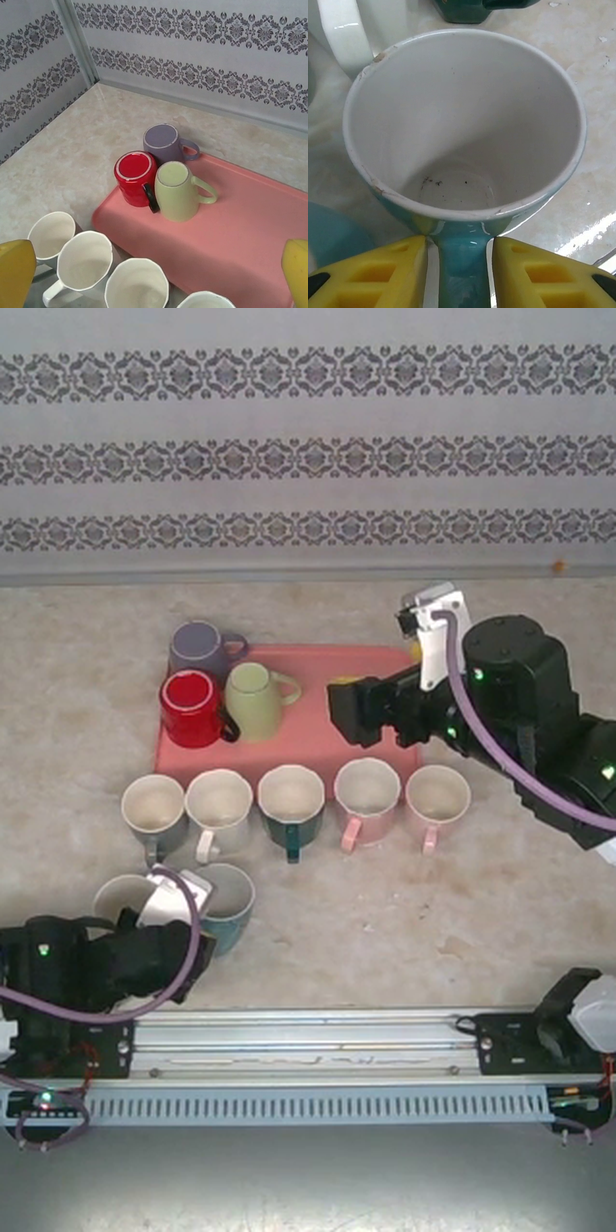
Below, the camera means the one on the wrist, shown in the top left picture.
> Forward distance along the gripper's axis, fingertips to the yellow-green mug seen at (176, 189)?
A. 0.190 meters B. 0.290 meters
B
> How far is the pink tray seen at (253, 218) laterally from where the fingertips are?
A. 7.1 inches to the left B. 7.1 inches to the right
B
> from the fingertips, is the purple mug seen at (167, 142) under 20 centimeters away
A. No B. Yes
A
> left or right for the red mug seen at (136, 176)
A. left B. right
A
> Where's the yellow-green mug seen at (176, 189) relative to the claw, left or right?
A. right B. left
A
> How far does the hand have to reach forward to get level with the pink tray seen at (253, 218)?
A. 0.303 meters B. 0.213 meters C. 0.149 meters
A
